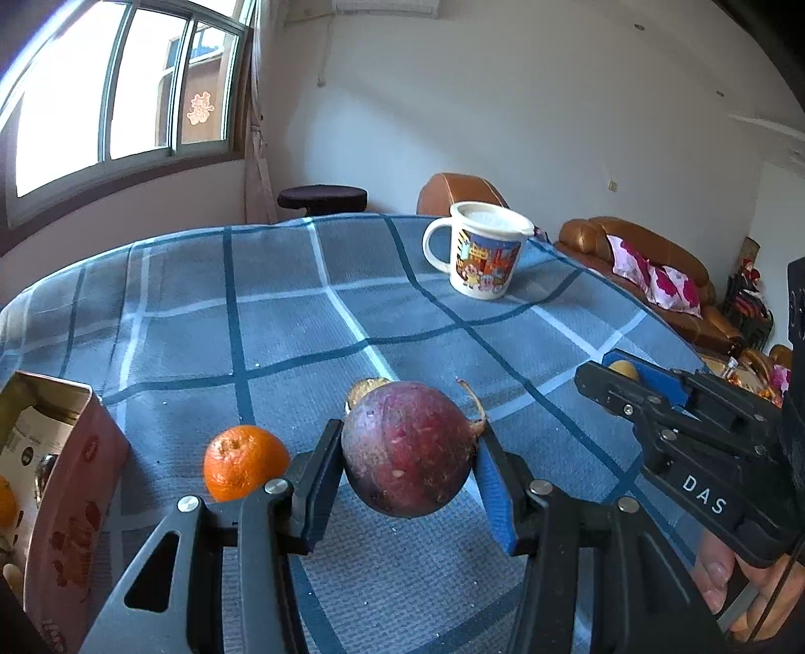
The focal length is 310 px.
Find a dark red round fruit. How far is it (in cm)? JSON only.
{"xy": [409, 443], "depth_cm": 9.1}
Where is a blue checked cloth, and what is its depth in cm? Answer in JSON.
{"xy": [199, 332], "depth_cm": 23.1}
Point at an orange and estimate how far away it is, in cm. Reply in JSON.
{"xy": [241, 457], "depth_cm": 11.9}
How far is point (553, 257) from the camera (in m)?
0.382
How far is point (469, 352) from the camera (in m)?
0.266
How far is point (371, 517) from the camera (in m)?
0.139
